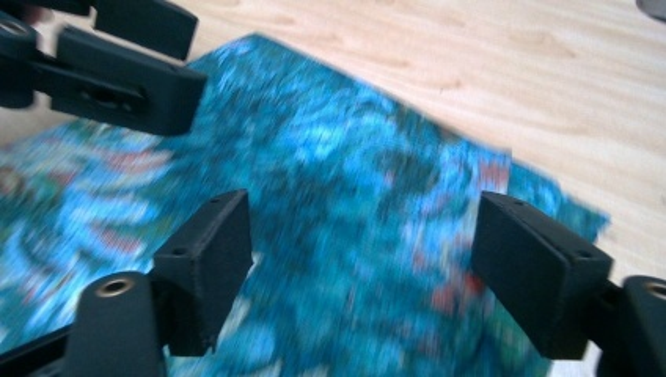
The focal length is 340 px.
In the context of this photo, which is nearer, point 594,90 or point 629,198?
point 629,198

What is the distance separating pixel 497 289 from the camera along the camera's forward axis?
0.082 meters

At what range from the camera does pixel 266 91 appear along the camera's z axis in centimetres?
16.7

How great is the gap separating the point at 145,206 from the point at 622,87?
0.245 metres

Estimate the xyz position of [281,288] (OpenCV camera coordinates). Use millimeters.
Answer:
(-16, 32, 108)

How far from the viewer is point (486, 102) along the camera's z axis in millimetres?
180

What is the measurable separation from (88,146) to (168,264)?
11.9 centimetres

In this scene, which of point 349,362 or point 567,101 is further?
point 567,101

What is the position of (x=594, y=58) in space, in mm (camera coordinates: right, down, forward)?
(154, -76, 199)

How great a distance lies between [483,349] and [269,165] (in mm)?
98

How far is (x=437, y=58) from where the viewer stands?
202mm

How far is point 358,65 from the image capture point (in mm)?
201

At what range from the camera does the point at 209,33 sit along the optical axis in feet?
0.736

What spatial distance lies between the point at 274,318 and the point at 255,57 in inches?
5.41

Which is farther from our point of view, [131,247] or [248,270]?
[131,247]

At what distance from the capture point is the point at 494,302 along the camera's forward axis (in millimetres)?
95

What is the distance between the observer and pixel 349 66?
0.200 metres
